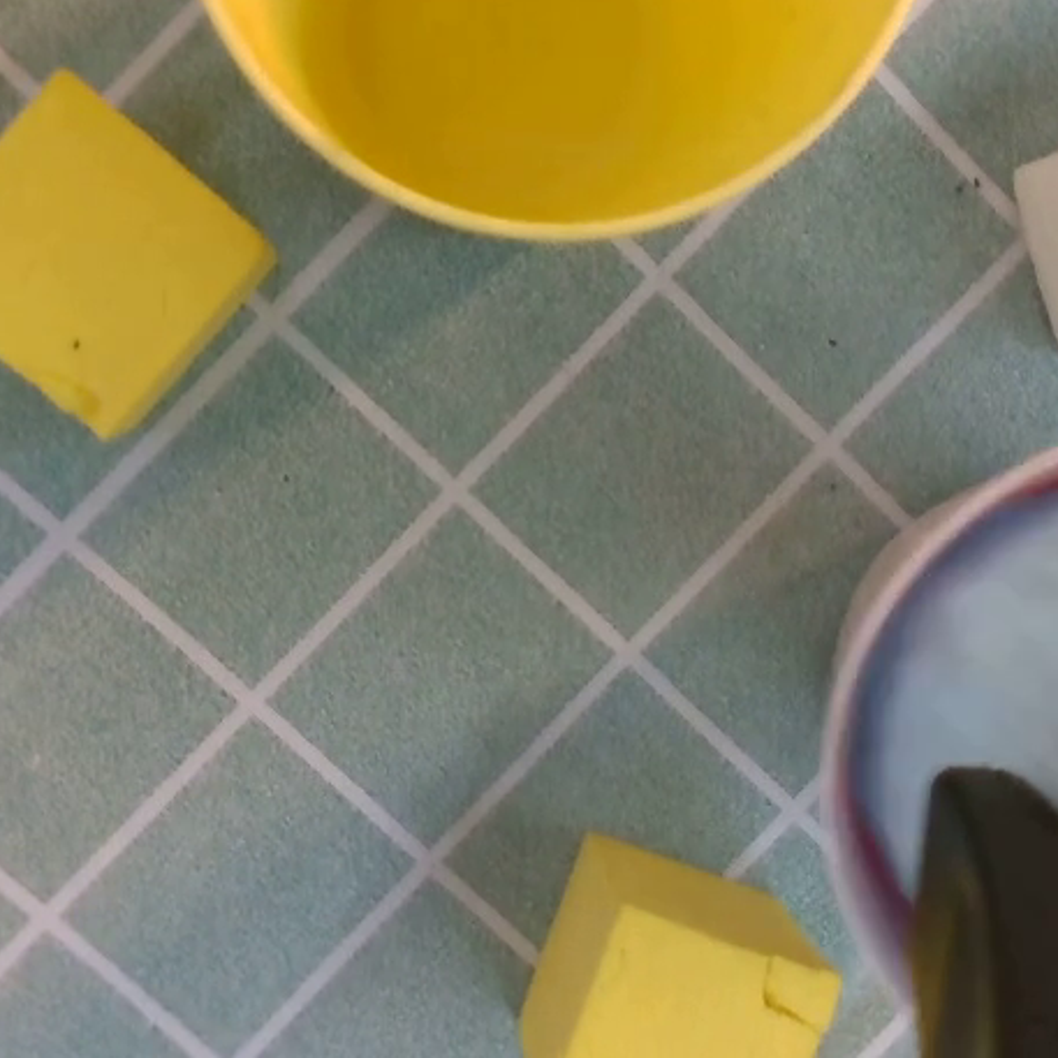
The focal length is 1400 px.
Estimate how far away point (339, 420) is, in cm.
23.1
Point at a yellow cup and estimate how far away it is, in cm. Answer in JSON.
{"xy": [515, 91], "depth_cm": 22.9}
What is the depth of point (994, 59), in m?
0.24
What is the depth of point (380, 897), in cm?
23.6
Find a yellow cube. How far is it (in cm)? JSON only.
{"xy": [84, 258], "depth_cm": 19.0}
